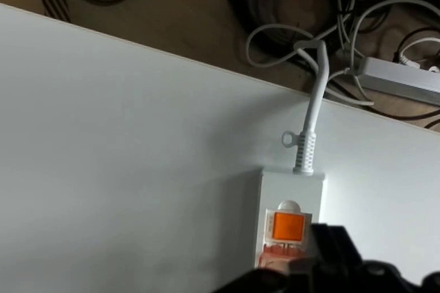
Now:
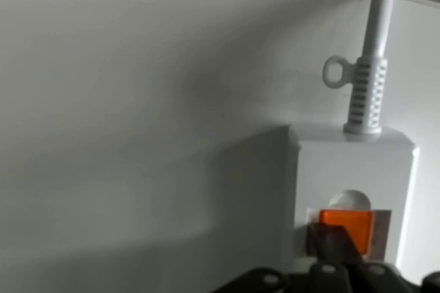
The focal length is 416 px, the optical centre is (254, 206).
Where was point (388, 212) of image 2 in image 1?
[310, 215]
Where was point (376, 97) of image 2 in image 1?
[309, 153]
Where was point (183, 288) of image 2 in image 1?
[196, 266]
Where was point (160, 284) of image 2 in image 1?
[182, 262]
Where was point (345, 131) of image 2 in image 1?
[293, 170]
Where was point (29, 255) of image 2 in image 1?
[107, 236]
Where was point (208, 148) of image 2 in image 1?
[218, 178]
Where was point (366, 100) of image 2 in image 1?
[303, 154]
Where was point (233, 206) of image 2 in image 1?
[231, 214]
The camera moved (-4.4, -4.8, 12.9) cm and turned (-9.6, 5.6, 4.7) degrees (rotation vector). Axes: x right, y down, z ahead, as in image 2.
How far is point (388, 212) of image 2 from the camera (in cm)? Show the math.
Same point in image 1: (310, 215)
Lens distortion: small
Corrected for the turn = (310, 215) rotated by (9.6, -5.6, -4.7) degrees = (267, 142)
Parallax in x = 267 − 388 = -121 px
Pixels from centre = 267 − 254 = 13 px
Depth = (focal length × move right − pixels from centre × move ahead) / parallax = (416 × (-4.4) − 13 × 12.9) / (-121) = (-1830.4 − 167.7) / (-121) = -1998.1 / (-121) = 16.5 cm
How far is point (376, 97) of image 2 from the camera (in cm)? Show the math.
Same point in image 1: (309, 153)
Lens distortion: small
Corrected for the turn = (309, 153) rotated by (9.6, -5.6, -4.7) degrees = (262, 78)
Parallax in x = 262 − 376 = -114 px
Pixels from centre = 262 − 254 = 8 px
Depth = (focal length × move right − pixels from centre × move ahead) / parallax = (416 × (-4.4) − 8 × 12.9) / (-114) = (-1830.4 − 103.2) / (-114) = -1933.6 / (-114) = 17.0 cm
